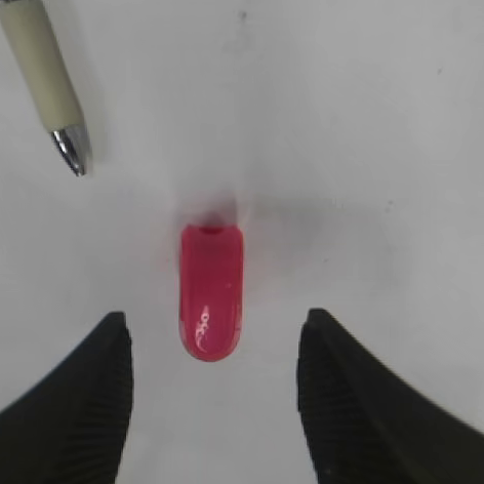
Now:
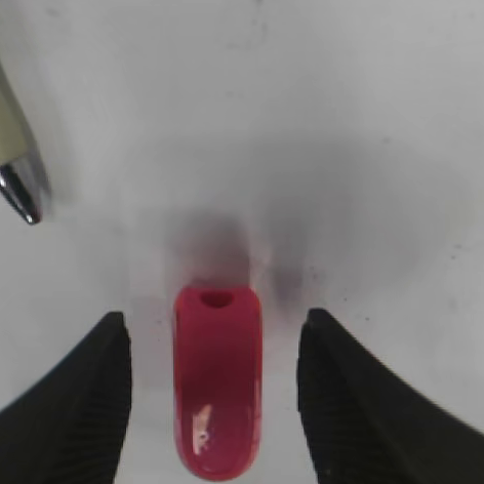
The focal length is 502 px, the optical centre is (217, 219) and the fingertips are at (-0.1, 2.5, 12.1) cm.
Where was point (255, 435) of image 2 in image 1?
[237, 324]
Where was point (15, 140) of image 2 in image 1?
[71, 113]
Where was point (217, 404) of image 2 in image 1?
[211, 303]
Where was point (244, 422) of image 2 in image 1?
[229, 315]
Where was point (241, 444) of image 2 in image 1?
[227, 331]
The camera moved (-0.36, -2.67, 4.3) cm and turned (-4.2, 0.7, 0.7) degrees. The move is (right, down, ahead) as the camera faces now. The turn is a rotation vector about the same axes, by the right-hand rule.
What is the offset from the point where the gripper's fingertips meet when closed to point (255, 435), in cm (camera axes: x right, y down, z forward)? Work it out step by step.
In image 1: (237, 324)
Lens distortion: small
With the camera's turn undone = (237, 324) rotated by (4.2, -0.7, -0.7) degrees = (232, 286)
Shift in y = 286 − 435 = -149 px
Pixels from centre = 286 − 219 = 67 px
Depth = (focal length × move down − pixels from centre × move ahead) / shift = (502 × (-2.67) − 67 × 4.3) / (-149) = (-1340.34 − 288.1) / (-149) = -1628.44 / (-149) = 10.9 cm
Right of the camera = (x − centre x) × depth / focal length = (255 − 217) × 10.9 / 502 = 0.8 cm
Down from the camera = (y − centre y) × depth / focal length = (435 − 219) × 10.9 / 502 = 4.7 cm
From the fingertips = (right, down, depth) − fingertips = (0.8, 4.7, 10.9) − (-0.1, 2.5, 12.1) = (0.9, 2.2, -1.2) cm
Between the fingers? maybe
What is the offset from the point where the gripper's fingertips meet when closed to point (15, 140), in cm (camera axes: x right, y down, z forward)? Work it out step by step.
In image 1: (71, 113)
Lens distortion: small
With the camera's turn undone = (71, 113) rotated by (4.2, -0.7, -0.7) degrees = (60, 75)
Shift in y = 75 − 140 = -65 px
Pixels from centre = 75 − 219 = -144 px
Depth = (focal length × move down − pixels from centre × move ahead) / shift = (502 × (-2.67) − (-144) × 4.3) / (-65) = (-1340.34 − (-619.2)) / (-65) = -721.14 / (-65) = 11.1 cm
Right of the camera = (x − centre x) × depth / focal length = (15 − 217) × 11.1 / 502 = -4.5 cm
Down from the camera = (y − centre y) × depth / focal length = (140 − 219) × 11.1 / 502 = -1.7 cm
From the fingertips = (right, down, depth) − fingertips = (-4.5, -1.7, 11.1) − (-0.1, 2.5, 12.1) = (-4.4, -4.2, -1.0) cm
Between the fingers? no
